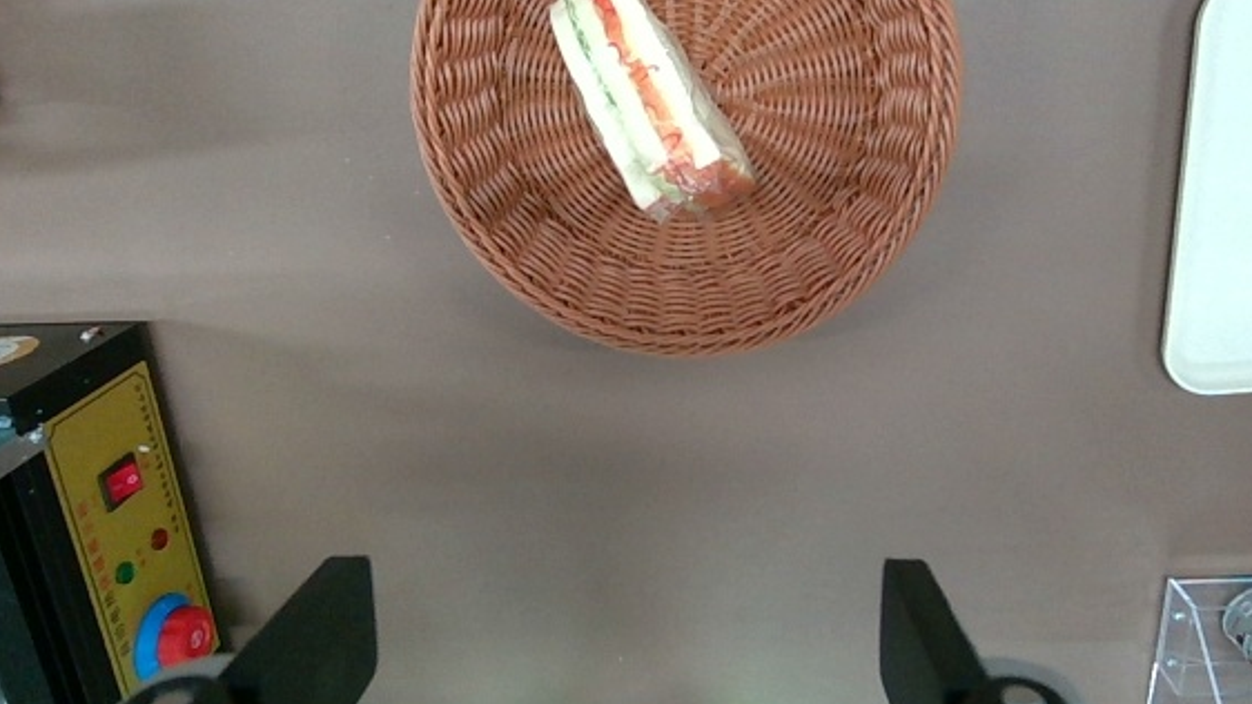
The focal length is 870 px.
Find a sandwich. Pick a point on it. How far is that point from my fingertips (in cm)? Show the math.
Where the fingertips would meet: pixel (634, 571), depth ≈ 16.3 cm
Sandwich: pixel (649, 90), depth ≈ 41.4 cm
Ahead = object depth − fingertip depth = 41.4 − 16.3 = 25.1 cm
Right of the fingertips ≈ -1.2 cm
Down from the fingertips ≈ -15.0 cm
Distance = √(ahead² + right² + down²) = √(25.1² + (-1.2)² + (-15.0)²) = 29.3 cm
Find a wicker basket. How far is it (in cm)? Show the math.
Pixel: (847, 228)
Edge pixels: (411, 75), (959, 75)
Size in pixels = 959 − 411 = 548 px
Actual size ≈ 29.0 cm
Distance = focal length × actual size / size in pixels = 870 × 29.0 / 548 = 46.0 cm
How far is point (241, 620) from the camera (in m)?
0.646
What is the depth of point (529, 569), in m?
0.625
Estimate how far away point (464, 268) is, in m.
0.551
